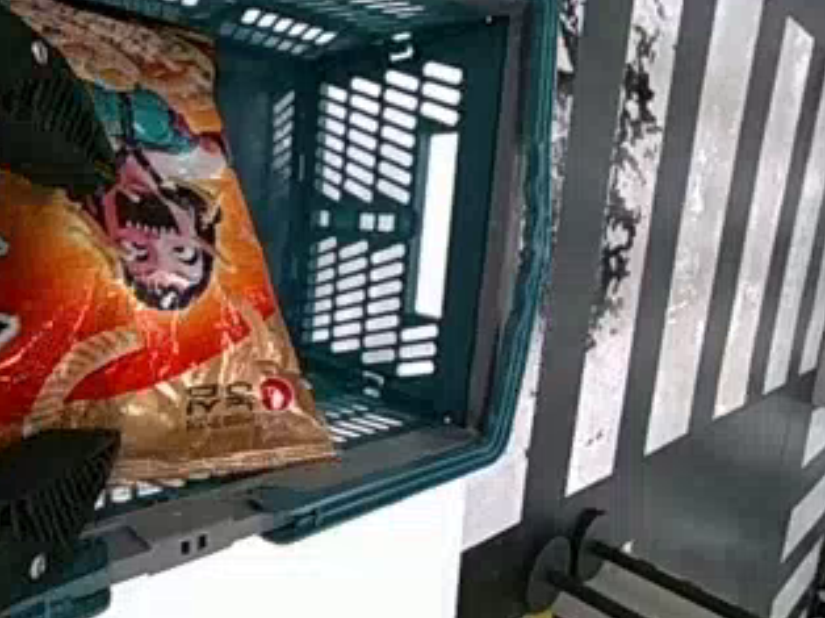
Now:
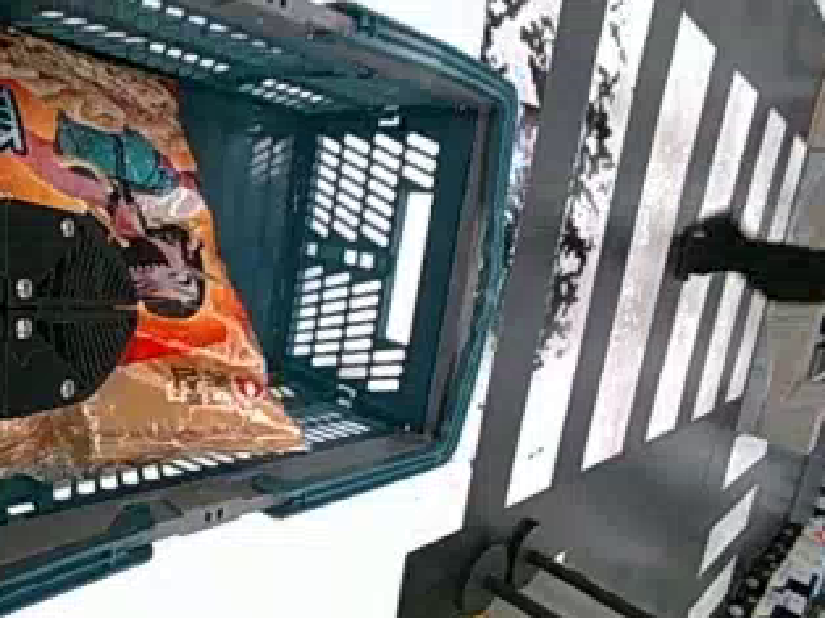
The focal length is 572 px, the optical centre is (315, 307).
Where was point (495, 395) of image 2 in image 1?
[547, 380]
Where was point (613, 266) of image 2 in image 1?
[665, 239]
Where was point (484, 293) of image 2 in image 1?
[531, 245]
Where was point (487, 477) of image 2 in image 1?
[543, 467]
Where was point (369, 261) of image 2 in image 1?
[388, 223]
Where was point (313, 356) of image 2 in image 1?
[333, 341]
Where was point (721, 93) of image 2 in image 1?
[773, 43]
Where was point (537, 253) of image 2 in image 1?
[581, 229]
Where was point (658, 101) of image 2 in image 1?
[703, 56]
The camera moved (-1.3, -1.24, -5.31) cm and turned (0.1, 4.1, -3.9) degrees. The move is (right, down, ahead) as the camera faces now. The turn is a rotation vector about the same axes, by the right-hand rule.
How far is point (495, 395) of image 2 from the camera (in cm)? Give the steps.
Same point in image 1: (547, 380)
Lens distortion: small
Without the rotation = (547, 380) rotated by (-0.1, -4.1, 3.9) degrees = (495, 393)
Disparity in y = 393 − 395 = -2 px, too small to triangulate
Depth ≈ 218.1 cm
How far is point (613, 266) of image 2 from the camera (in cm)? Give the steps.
Same point in image 1: (665, 239)
Lens distortion: small
Without the rotation = (665, 239) rotated by (-0.1, -4.1, 3.9) degrees = (615, 264)
Disparity in x = 615 − 613 = 2 px, too small to triangulate
Depth ≈ 264.4 cm
